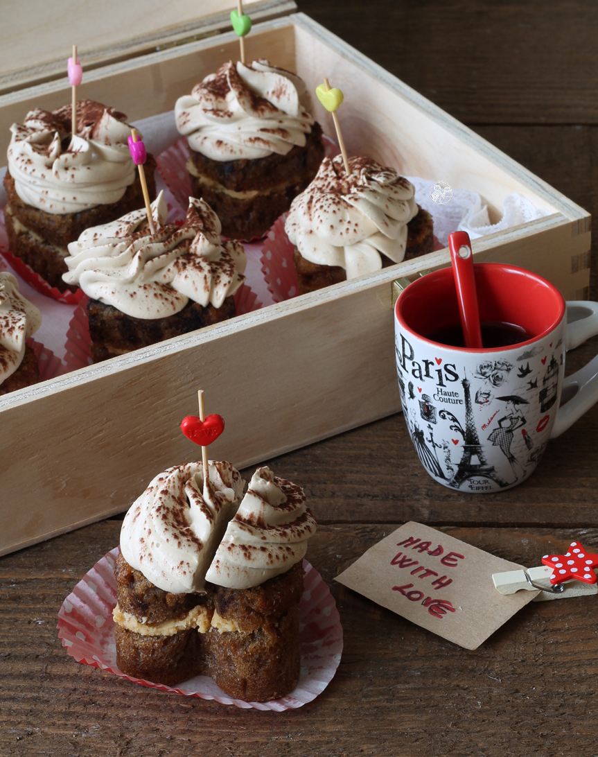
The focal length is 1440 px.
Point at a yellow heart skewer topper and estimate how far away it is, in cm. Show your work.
Pixel: (332, 107)
Opposite edges: (325, 79), (349, 173)
Size in the image = √((349 - 325)² + (173 - 79)²) = 97 px
True size ≈ 4.5 cm
Distance = focal length · true size / size in the image = 1440 · 4.5 / 97 = 66.8 cm
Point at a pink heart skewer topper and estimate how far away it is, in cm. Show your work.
Pixel: (139, 163)
Opposite edges: (132, 127), (153, 233)
Size in the image = √((153 - 132)² + (233 - 127)²) = 108 px
True size ≈ 4.8 cm
Distance = focal length · true size / size in the image = 1440 · 4.8 / 108 = 64.0 cm
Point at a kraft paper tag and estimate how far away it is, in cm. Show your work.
Pixel: (436, 583)
Opposite edges: (359, 559), (517, 610)
Size in the image = √((517 - 359)² + (610 - 559)²) = 166 px
True size ≈ 6.5 cm
Distance = focal length · true size / size in the image = 1440 · 6.5 / 166 = 56.4 cm
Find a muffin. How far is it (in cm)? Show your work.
Pixel: (213, 581)
Opposite edges: (220, 463), (224, 692)
Size in the image = √((224 - 220)² + (692 - 463)²) = 229 px
True size ≈ 8.3 cm
Distance = focal length · true size / size in the image = 1440 · 8.3 / 229 = 52.2 cm
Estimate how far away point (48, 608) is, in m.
0.569
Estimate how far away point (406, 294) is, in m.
0.593
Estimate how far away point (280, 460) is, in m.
0.637
